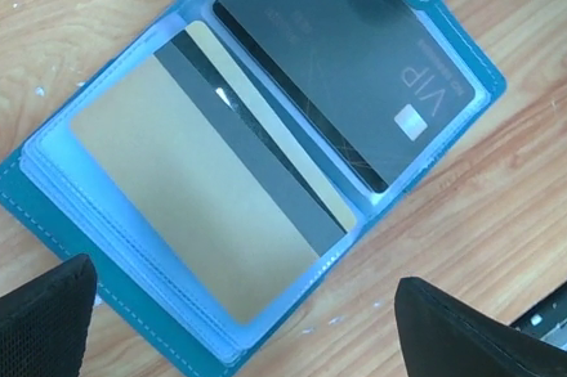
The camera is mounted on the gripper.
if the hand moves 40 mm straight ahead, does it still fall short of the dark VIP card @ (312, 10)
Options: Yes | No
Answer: Yes
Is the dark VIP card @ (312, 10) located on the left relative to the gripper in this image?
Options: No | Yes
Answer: No
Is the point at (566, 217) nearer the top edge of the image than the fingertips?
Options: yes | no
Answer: yes
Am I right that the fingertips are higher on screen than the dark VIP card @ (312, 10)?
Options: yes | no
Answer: no
